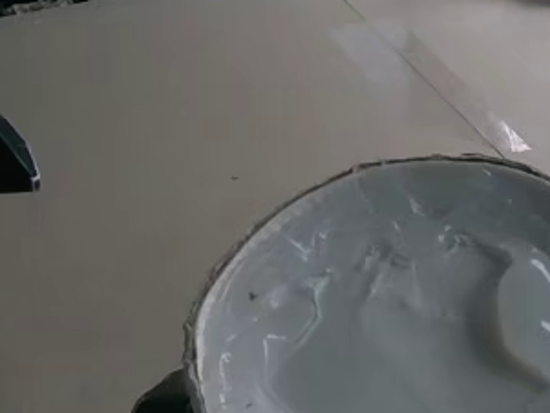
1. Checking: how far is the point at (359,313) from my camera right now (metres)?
0.074 m.
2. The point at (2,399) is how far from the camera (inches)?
11.5 in.
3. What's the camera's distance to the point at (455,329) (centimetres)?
7.1 cm.
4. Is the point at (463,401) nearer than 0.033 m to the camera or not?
No.
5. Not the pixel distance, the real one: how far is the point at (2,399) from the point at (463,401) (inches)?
10.4 in.
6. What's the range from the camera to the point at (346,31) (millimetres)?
528 mm.
